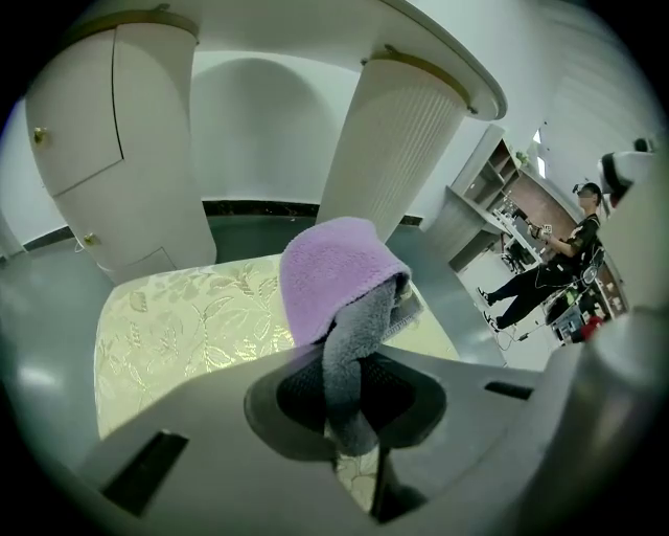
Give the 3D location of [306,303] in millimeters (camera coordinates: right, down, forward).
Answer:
(-20, 23, 99)

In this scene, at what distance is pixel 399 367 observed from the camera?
0.224 ft

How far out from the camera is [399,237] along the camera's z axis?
1.144 meters

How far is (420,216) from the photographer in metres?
1.271

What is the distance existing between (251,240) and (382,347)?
768 mm

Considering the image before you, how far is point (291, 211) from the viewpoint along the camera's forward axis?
0.862 metres

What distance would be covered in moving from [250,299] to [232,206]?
2.727 feet

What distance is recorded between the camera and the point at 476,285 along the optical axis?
1595mm

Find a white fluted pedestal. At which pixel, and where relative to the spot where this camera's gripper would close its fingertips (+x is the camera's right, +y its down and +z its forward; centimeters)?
(391,136), offset (10.6, -33.3, 16.2)

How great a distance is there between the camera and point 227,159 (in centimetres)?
52.7

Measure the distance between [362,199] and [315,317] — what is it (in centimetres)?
38.1

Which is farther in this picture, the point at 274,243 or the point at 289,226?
the point at 289,226

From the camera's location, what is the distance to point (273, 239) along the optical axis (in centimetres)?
74.3

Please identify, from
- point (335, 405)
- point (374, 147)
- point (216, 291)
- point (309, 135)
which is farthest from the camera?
point (309, 135)

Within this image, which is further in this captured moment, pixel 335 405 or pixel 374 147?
pixel 374 147

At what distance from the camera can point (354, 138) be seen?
0.315 m

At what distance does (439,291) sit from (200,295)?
1121 millimetres

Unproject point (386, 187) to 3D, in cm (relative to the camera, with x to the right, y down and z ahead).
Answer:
(12.1, -19.9, 36.4)
